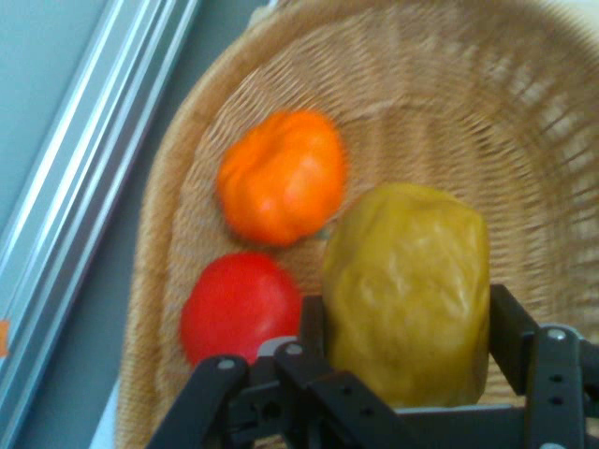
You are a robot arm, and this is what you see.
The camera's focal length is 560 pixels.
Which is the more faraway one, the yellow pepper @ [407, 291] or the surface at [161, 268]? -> The surface at [161, 268]
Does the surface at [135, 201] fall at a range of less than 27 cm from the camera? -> No
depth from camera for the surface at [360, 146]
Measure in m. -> 0.361 m
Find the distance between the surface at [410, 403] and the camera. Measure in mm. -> 156 mm
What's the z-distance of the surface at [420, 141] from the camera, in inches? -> 13.8 in
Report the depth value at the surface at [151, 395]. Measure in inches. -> 12.2 in
